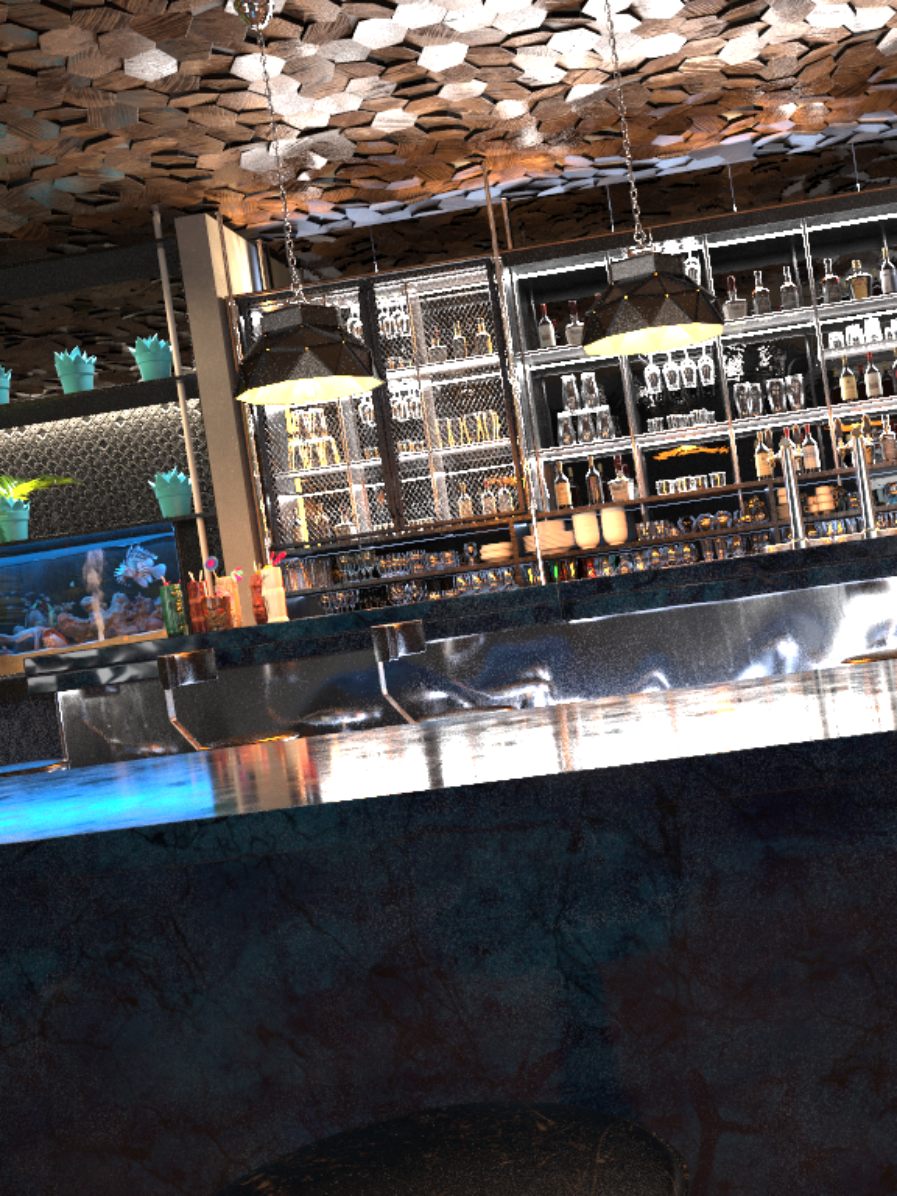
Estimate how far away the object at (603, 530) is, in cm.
800.3
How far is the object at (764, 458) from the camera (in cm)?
803.4
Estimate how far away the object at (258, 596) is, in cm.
552.2
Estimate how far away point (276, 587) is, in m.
5.36
